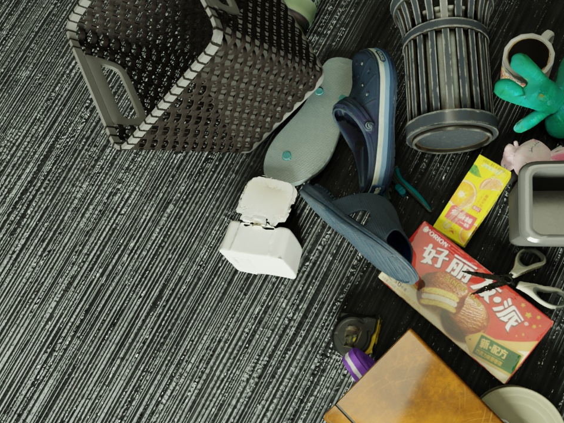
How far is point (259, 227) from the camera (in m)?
0.804
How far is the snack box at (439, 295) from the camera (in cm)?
80.5
